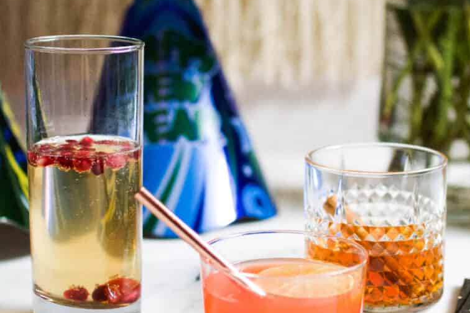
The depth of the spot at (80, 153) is 727 mm.
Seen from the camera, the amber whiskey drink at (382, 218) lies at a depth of 829 mm.
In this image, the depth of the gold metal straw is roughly 706 mm.
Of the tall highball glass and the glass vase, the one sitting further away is the glass vase.
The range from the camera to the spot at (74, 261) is 728 mm.
